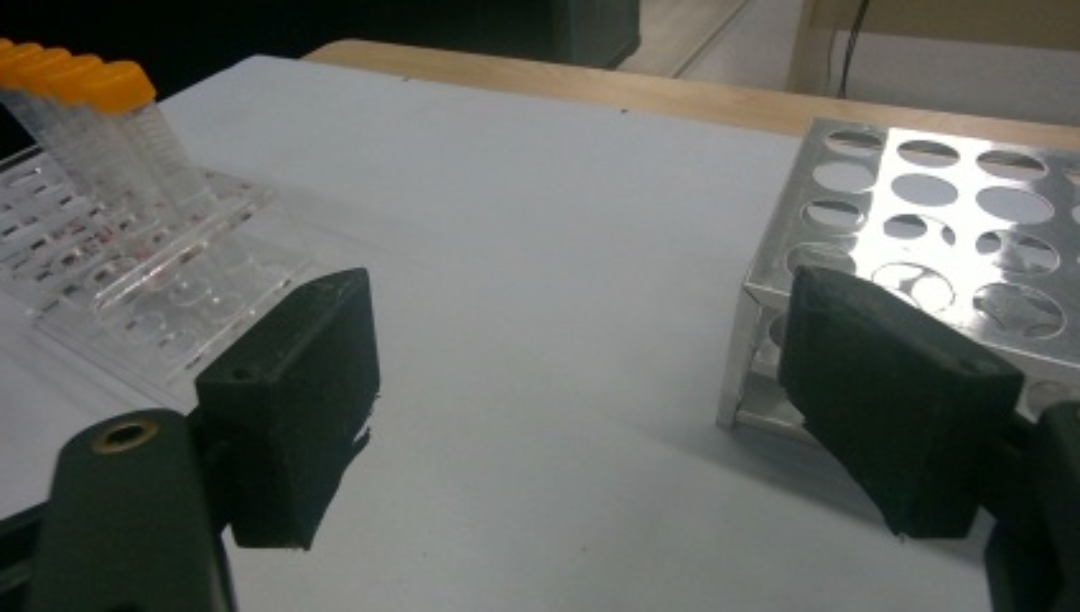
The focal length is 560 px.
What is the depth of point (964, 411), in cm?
6.8
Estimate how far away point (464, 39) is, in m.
1.366
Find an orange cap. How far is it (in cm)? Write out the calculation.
Position in the image: (118, 87)
Opposite edges: (90, 101), (143, 74)
Apparent size = √((143 - 90)² + (101 - 74)²) = 59 px
True size ≈ 2.0 cm
Distance from the camera = focal length × true size / apparent size = 560 × 2.0 / 59 = 19.0 cm
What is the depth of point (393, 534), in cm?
19.0
